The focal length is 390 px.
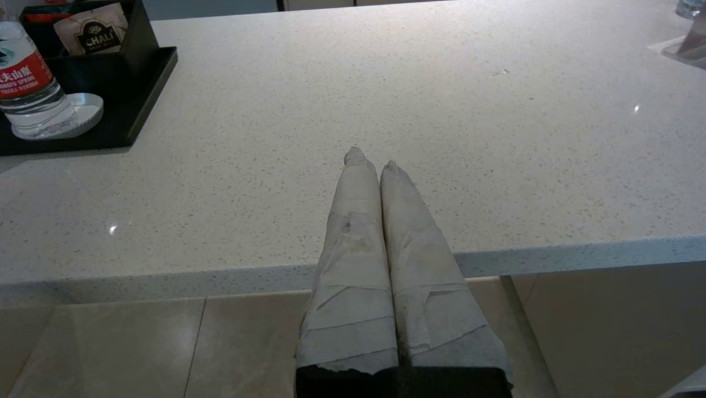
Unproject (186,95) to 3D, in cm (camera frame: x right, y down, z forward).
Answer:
(-23.7, -14.7, 54.6)

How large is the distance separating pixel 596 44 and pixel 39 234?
77.2 cm

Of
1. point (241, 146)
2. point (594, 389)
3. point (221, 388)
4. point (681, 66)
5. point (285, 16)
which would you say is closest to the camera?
point (241, 146)

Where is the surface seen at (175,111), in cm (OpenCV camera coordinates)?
(-24.1, -11.8, 52.0)

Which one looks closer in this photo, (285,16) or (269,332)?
(285,16)

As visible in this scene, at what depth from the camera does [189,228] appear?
37.4 centimetres

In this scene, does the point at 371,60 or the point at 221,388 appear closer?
the point at 371,60

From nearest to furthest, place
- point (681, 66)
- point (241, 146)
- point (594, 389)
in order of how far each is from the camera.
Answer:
1. point (241, 146)
2. point (681, 66)
3. point (594, 389)

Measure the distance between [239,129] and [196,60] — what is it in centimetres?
22.2

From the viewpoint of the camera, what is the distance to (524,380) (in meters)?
1.061

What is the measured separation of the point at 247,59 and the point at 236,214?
13.17 inches

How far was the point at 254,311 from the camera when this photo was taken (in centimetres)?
121.9

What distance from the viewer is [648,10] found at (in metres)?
0.678

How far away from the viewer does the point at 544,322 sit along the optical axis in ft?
3.462

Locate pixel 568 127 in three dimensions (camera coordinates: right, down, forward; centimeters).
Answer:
(25.4, -8.4, 46.1)

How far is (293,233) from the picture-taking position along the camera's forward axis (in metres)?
0.366

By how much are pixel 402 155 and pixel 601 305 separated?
0.673 m

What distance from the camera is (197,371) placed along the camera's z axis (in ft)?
3.582

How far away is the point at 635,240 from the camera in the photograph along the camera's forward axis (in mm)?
348

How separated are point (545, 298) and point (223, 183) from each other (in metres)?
0.961

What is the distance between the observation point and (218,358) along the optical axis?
111.9 centimetres

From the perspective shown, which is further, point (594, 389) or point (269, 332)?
point (269, 332)

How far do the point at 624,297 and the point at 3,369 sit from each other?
1549mm
